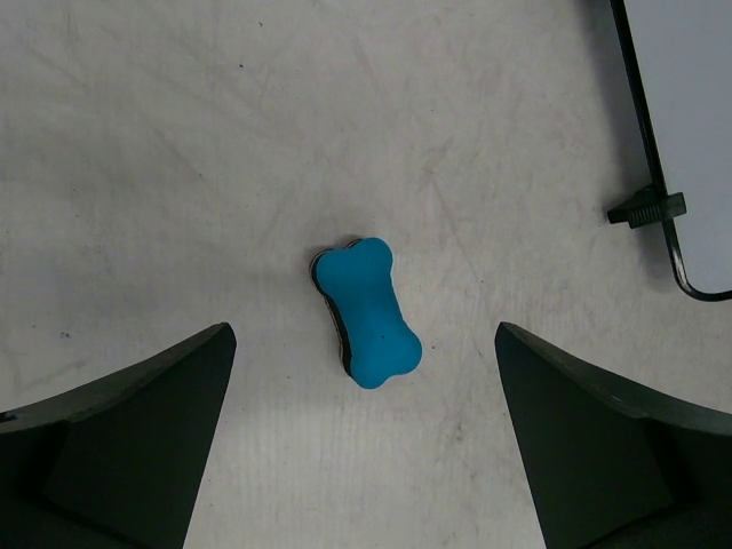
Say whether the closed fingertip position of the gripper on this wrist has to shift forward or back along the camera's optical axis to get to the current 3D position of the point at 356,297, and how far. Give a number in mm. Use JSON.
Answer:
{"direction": "forward", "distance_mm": 68}

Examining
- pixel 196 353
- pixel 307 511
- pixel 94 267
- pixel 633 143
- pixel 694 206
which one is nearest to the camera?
pixel 196 353

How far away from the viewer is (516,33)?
0.25 metres

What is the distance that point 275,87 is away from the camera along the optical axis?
214 mm

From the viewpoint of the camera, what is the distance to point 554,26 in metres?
0.26

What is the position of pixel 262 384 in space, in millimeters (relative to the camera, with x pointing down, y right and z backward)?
(52, -53, -224)

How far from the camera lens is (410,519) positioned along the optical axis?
257 mm

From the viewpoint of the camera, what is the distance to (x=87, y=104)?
19.1cm

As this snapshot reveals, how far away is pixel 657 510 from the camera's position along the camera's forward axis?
0.07m

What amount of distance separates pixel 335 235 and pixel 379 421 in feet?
0.34

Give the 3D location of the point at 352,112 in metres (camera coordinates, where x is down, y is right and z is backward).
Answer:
(-0.086, -0.008, -0.227)

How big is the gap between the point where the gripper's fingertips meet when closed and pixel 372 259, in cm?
7.4

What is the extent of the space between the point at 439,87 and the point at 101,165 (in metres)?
0.17

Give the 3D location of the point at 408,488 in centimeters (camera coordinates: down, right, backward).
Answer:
(11.8, 2.3, -25.5)

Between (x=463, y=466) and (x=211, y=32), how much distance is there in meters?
0.27

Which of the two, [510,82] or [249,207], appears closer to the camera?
[249,207]

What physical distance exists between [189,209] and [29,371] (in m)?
0.10

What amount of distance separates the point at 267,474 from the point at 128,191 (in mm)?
152

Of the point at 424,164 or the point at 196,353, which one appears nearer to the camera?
the point at 196,353

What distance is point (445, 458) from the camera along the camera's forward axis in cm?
26.1

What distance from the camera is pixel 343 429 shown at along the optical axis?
240mm

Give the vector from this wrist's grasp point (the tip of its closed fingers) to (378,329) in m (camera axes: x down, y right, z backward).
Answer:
(0.007, 0.007, -0.072)

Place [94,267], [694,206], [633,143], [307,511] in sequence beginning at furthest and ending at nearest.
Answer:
[633,143], [694,206], [307,511], [94,267]

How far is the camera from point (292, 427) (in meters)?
0.23

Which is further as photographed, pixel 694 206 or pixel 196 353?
pixel 694 206

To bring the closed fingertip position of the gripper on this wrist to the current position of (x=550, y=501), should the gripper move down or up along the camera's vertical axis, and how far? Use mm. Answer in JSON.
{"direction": "down", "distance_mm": 36}

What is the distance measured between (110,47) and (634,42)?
271mm
